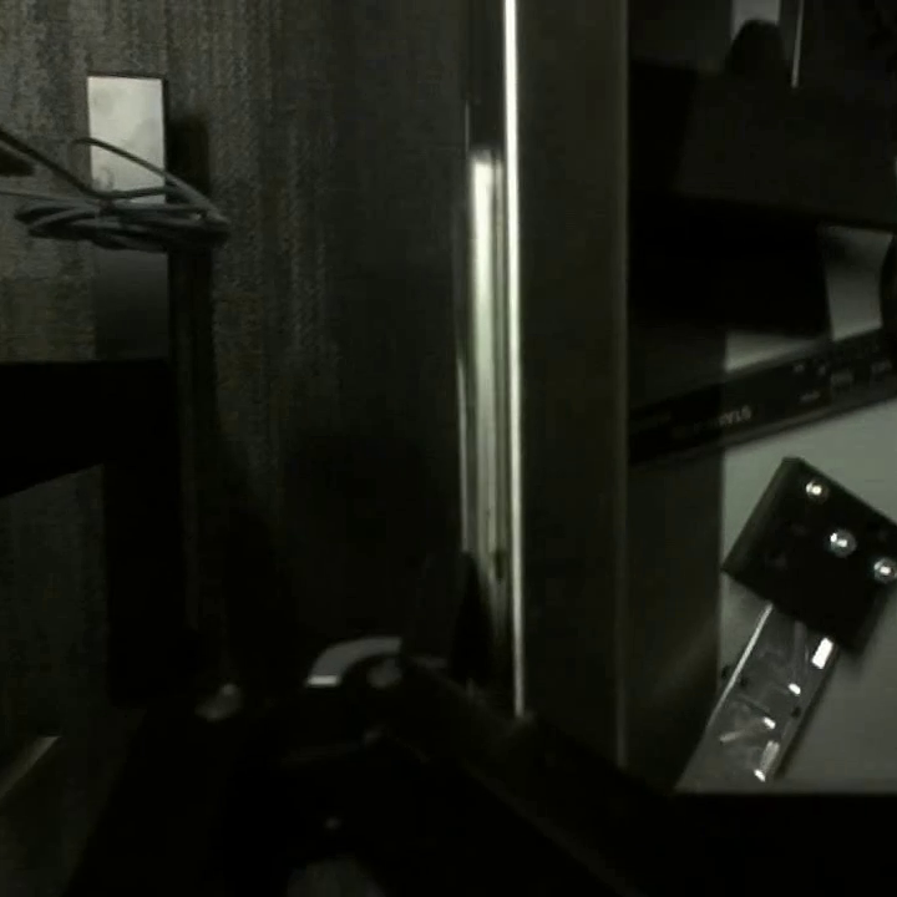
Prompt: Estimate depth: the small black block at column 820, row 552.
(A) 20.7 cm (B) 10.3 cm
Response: (A) 20.7 cm

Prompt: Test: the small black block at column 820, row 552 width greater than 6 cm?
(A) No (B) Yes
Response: (A) No

